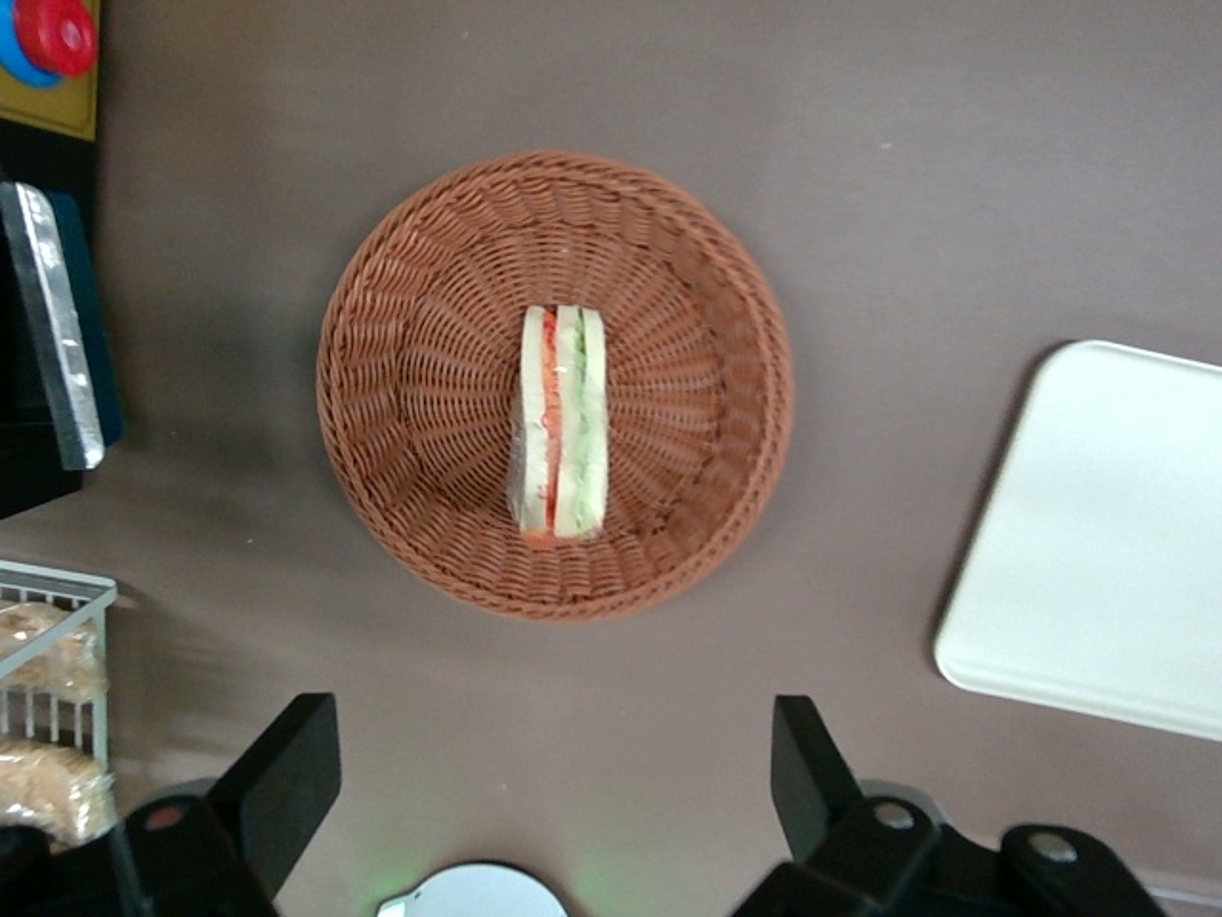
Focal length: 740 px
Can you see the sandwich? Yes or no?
yes
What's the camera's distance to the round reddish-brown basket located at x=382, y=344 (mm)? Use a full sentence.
Along the camera's viewing axis, the round reddish-brown basket located at x=382, y=344 is 483 mm out.
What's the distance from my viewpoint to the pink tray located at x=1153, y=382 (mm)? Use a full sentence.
I don't see a pink tray.
